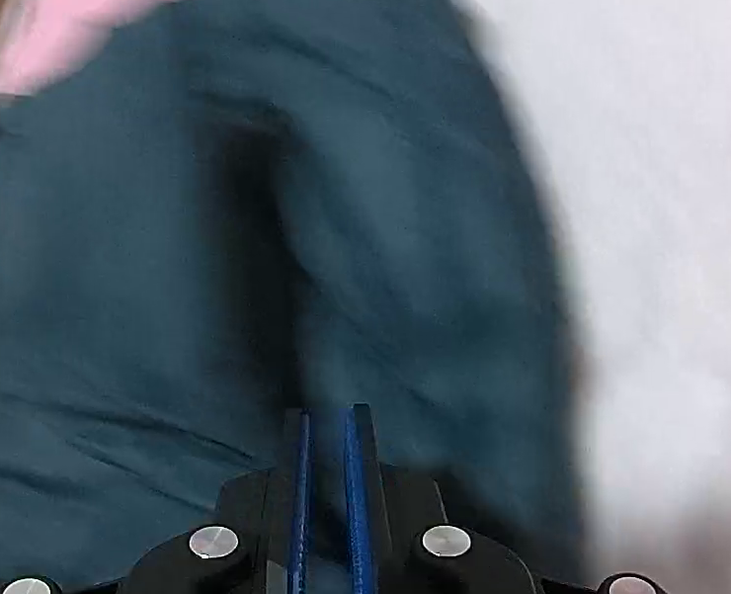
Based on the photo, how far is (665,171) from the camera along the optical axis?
0.224 metres

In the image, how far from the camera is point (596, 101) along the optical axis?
249mm

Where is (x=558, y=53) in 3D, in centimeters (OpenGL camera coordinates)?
(9.4, 11.6, -26.7)

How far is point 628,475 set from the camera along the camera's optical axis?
190 millimetres

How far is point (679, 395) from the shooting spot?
0.192 m

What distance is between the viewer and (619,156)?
0.769ft

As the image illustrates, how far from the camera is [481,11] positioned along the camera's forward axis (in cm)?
29.8

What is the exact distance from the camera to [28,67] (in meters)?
0.557

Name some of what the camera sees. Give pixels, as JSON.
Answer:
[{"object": "jacket", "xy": [231, 202]}]

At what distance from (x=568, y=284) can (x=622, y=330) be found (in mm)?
28

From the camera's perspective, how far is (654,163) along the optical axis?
0.744 ft

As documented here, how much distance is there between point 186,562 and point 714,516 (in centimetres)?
17.7

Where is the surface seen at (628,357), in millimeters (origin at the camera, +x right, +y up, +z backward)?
(95, -22, -205)

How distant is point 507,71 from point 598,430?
0.173m
